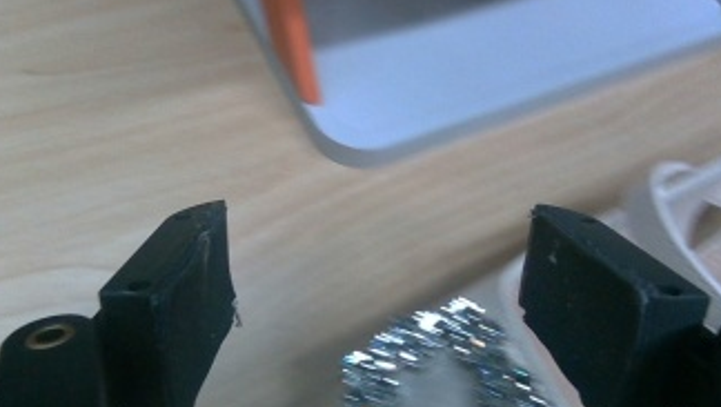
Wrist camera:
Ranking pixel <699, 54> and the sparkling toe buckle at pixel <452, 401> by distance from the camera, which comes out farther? pixel <699, 54>
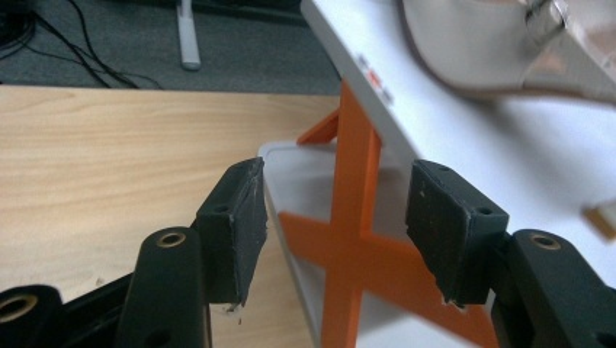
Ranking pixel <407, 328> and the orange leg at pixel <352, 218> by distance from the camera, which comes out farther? pixel <407, 328>
